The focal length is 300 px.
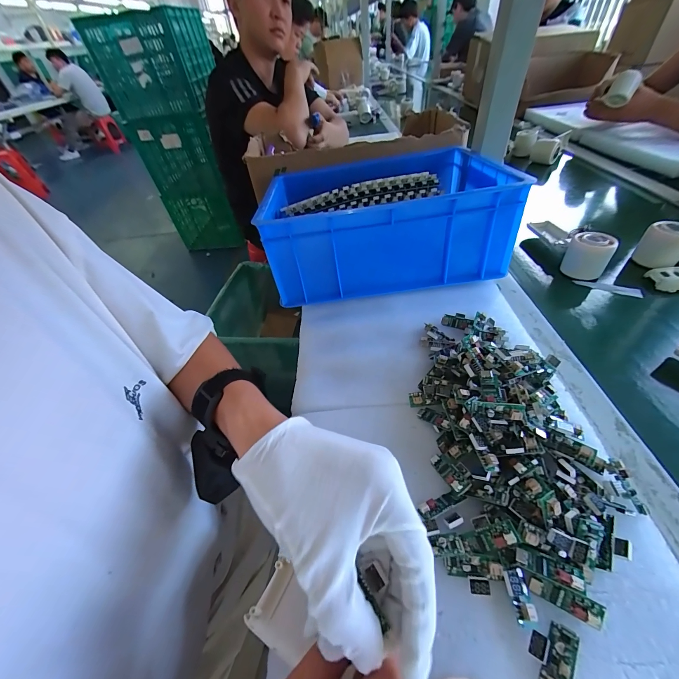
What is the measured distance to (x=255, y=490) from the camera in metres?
0.17

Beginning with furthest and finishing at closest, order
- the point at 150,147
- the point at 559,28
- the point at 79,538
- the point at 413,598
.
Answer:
1. the point at 150,147
2. the point at 559,28
3. the point at 79,538
4. the point at 413,598

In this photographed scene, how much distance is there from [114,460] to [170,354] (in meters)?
0.09

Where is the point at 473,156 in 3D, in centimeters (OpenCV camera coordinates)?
(21.0, -28.8, 47.3)

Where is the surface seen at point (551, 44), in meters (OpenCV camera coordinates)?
(0.791, -1.103, 1.123)

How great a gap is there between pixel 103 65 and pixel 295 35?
1.07 m

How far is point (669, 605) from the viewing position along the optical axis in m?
0.19

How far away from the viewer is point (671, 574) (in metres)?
0.20

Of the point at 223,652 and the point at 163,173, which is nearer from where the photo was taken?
the point at 223,652

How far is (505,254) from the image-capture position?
40.3cm

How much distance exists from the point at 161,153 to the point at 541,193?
2.11 m

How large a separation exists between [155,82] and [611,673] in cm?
240.8

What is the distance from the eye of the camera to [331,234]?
372mm

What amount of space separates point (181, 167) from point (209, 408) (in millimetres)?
2269

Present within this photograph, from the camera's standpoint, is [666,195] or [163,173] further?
[163,173]

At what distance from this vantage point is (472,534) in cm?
21.6

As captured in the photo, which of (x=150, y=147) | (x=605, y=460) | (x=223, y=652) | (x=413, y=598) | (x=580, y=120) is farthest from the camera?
(x=150, y=147)

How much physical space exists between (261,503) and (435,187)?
0.43m

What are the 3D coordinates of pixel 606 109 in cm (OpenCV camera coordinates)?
(70.6, -60.9, 79.6)

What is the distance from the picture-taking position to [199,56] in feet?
5.58

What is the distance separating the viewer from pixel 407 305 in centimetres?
40.7

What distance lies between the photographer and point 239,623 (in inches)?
13.00
